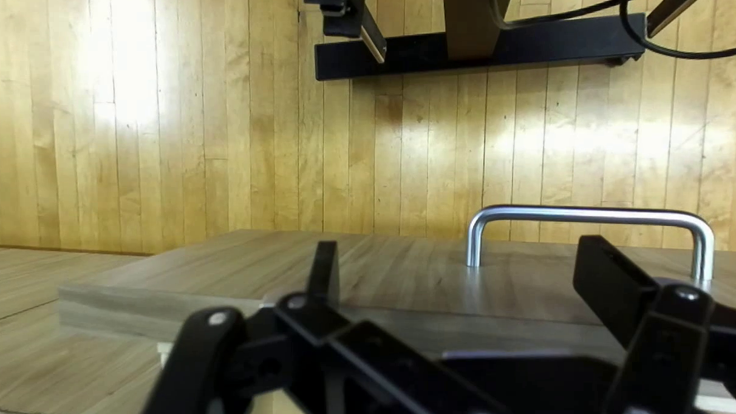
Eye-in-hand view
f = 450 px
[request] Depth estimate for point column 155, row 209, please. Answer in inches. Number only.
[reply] 42.6
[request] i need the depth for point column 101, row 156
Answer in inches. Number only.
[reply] 43.2
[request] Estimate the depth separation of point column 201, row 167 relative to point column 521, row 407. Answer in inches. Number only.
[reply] 38.1
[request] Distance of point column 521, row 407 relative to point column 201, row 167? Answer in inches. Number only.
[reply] 41.8
